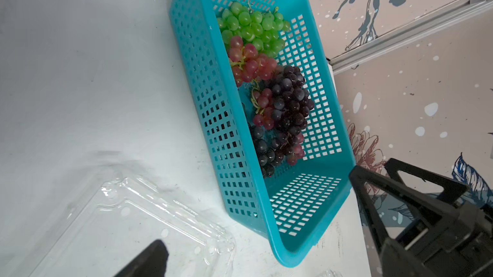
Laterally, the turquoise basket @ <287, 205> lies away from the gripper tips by 0.022m right.
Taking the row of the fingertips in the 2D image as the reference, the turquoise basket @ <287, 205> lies above it.
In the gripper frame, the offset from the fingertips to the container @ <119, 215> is 0.142m left, 0.073m down and 0.083m forward.
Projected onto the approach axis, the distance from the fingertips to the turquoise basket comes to 0.166m.
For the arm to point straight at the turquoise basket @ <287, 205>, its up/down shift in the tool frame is 0.148m down.
